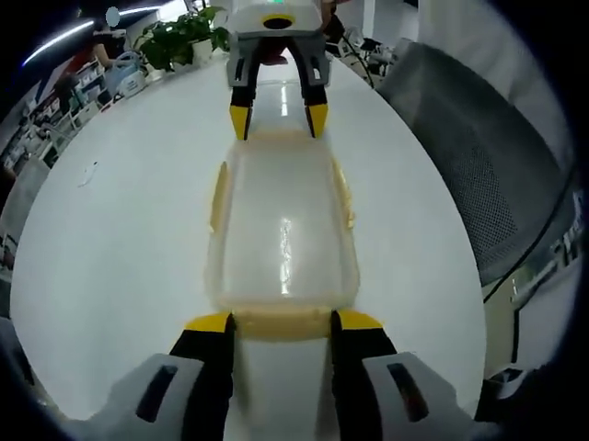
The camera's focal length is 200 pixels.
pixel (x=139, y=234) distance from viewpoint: 16 centimeters
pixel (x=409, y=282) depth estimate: 13 centimeters
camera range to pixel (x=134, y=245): 15 centimeters
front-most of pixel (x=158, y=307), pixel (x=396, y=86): pixel (x=158, y=307)
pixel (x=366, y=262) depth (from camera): 14 centimeters
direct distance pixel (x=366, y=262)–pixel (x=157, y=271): 18 centimeters
